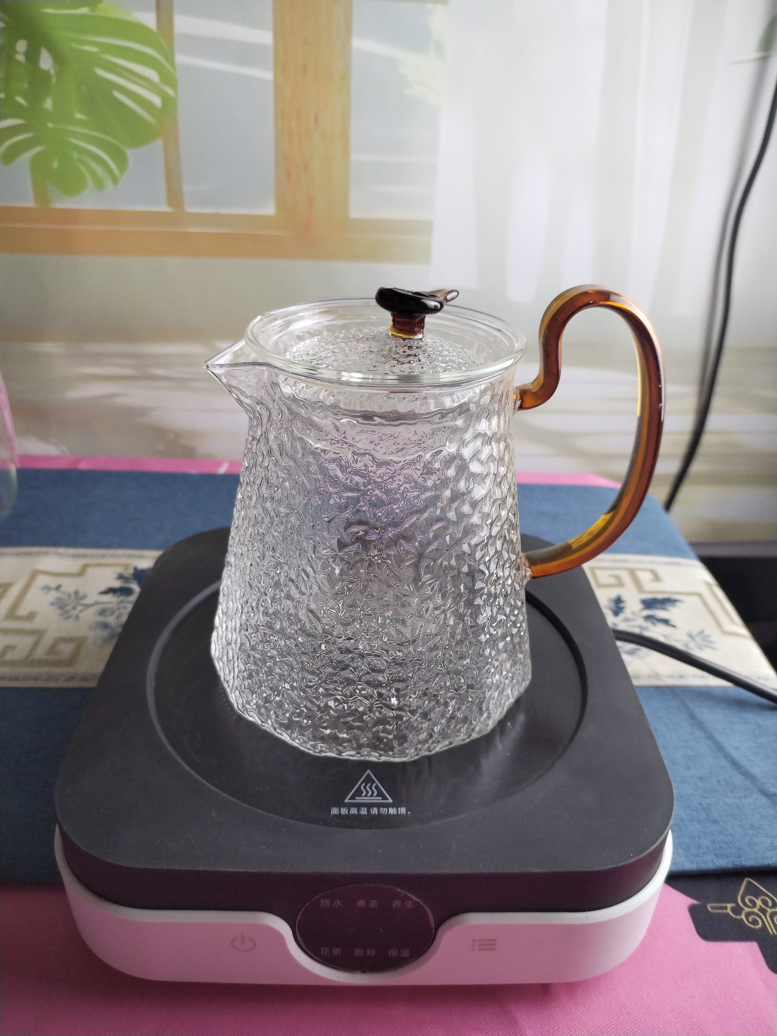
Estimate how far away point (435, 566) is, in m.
0.21
